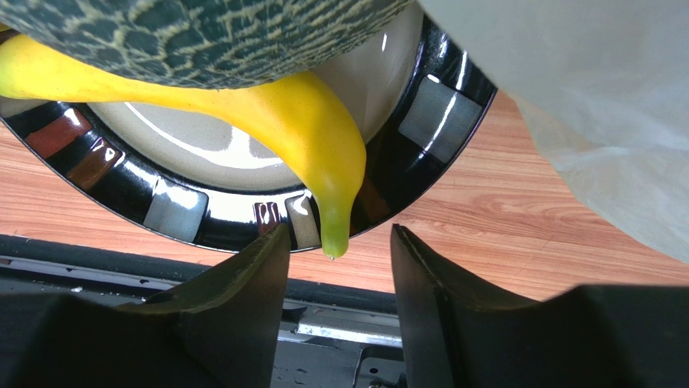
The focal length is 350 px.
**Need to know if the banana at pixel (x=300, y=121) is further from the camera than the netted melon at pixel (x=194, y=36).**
yep

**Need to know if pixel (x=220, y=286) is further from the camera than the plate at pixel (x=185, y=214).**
nope

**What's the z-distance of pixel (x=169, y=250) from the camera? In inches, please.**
8.7 in

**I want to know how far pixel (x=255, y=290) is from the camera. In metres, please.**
0.092 m

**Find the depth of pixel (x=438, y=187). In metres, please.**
0.185 m

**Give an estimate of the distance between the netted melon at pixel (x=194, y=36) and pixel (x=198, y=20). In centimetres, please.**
0.4 cm

